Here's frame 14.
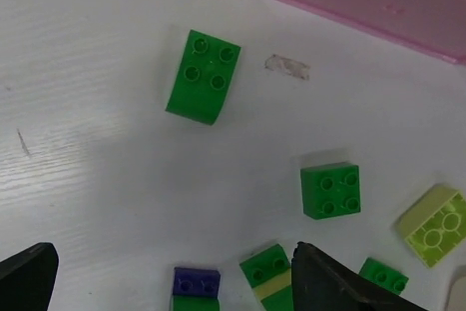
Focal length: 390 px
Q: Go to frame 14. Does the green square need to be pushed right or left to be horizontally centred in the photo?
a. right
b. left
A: b.
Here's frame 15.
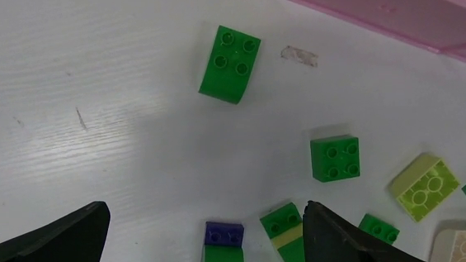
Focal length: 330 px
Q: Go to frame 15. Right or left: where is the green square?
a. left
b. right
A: b.
